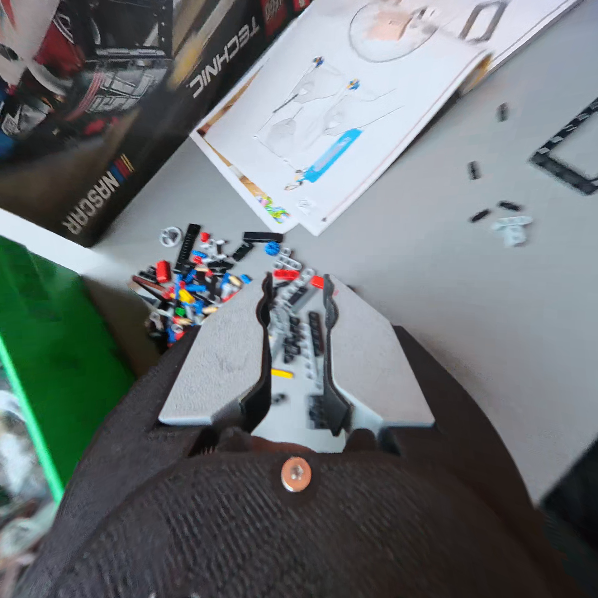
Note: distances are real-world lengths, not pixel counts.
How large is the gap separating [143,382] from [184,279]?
190mm

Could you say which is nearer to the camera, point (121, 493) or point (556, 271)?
point (121, 493)

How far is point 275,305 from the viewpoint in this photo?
0.736ft

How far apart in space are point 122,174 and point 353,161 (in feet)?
0.794

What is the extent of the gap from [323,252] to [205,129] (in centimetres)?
21.5

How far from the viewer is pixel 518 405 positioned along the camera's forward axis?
0.593 ft

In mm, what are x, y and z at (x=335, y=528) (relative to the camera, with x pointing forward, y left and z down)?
(43, -6, 39)

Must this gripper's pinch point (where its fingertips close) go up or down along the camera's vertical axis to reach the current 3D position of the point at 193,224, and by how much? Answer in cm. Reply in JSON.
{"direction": "up", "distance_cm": 6.2}

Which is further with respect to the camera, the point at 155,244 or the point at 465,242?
the point at 155,244

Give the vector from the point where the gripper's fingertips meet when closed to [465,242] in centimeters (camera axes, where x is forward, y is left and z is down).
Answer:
(6.4, -14.4, -3.4)

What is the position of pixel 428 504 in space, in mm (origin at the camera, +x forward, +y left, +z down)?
(46, -24, 38)

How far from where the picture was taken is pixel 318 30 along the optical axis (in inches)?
10.58

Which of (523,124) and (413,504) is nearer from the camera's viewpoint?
(413,504)

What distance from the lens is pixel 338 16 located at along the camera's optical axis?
0.265 metres

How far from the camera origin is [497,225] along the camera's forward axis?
0.687 ft

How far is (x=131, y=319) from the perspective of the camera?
249 mm

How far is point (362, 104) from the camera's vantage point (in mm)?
251

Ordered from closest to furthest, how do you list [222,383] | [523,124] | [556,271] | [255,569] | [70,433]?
[255,569], [222,383], [70,433], [556,271], [523,124]

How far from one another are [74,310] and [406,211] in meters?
0.310

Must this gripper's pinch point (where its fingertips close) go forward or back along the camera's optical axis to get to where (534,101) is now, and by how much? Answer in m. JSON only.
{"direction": "forward", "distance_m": 0.087}

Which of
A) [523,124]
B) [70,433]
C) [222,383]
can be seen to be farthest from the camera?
[523,124]

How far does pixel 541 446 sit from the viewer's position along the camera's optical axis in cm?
17.2

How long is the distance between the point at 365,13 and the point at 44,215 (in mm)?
374

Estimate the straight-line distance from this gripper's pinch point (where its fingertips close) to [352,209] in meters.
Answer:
0.125

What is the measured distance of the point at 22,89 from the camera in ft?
0.602

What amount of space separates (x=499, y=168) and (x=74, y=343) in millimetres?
387

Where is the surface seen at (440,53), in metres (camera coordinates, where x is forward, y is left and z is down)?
(0.231, -0.130, -0.226)
